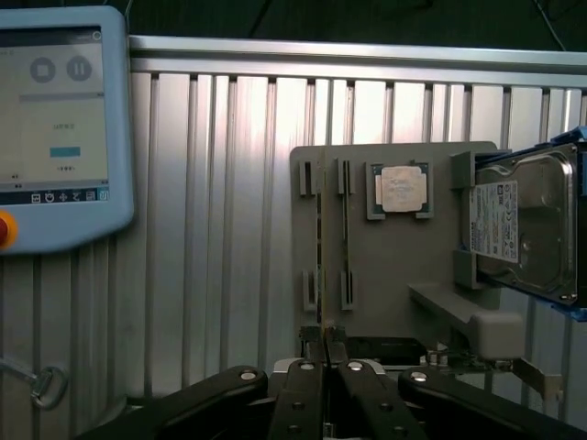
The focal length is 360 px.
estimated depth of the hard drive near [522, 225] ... 26 centimeters
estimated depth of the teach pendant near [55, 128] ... 34 centimeters
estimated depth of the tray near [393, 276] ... 36 centimeters
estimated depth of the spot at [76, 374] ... 38 centimeters
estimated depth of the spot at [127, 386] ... 37 centimeters
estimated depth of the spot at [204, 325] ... 37 centimeters
